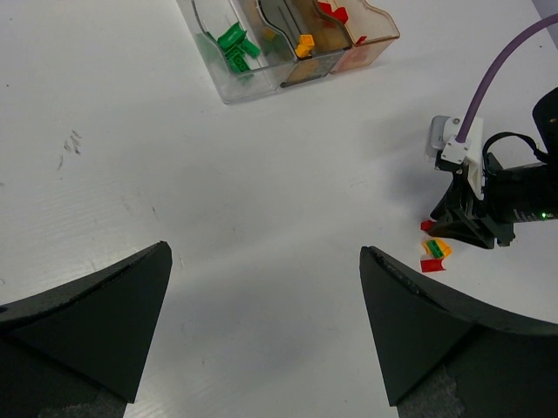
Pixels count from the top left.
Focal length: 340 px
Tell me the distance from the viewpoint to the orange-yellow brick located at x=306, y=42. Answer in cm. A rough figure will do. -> 45 cm.
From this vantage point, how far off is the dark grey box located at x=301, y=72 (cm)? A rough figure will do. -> 41 cm.
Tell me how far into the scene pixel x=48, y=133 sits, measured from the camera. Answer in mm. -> 339 mm.
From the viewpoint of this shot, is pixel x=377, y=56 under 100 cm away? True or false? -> True.
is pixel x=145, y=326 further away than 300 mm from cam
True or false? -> False.
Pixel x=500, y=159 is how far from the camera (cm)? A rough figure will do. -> 54 cm.
